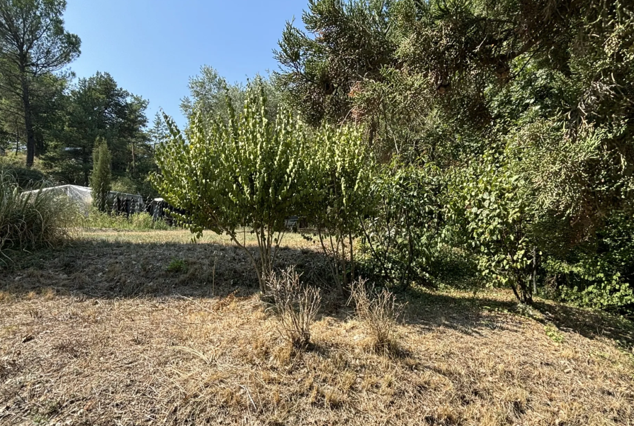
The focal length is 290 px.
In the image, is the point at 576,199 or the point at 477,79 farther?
the point at 477,79

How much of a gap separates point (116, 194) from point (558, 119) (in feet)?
53.7

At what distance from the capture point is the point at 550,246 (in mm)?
3288

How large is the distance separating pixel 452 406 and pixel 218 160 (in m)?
3.03

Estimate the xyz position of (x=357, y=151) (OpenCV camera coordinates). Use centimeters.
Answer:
(52, -77, 369)

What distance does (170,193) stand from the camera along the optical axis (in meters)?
3.41

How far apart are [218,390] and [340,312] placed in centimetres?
181

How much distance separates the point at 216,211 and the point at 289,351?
1.73m

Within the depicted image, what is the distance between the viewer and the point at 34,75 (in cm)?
2078

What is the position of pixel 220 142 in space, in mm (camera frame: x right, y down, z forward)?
(-1066, -780, 3300)

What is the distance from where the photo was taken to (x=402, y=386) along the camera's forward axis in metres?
2.15

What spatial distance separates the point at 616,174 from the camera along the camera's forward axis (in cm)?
252

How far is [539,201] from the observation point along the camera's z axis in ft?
9.38

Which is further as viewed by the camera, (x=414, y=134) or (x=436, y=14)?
(x=414, y=134)

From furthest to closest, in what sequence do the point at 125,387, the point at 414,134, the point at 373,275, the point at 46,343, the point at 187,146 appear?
the point at 414,134, the point at 373,275, the point at 187,146, the point at 46,343, the point at 125,387

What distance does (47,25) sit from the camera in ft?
66.3

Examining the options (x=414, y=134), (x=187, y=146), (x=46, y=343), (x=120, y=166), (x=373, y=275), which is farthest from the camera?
(x=120, y=166)

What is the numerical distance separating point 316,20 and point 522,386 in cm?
761

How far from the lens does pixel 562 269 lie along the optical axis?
5010 mm

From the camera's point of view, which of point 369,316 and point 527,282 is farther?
point 527,282

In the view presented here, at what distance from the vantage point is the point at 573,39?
2.61 m

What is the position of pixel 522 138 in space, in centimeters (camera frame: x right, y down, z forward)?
(230, -83, 322)

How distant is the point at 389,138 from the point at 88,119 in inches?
1016
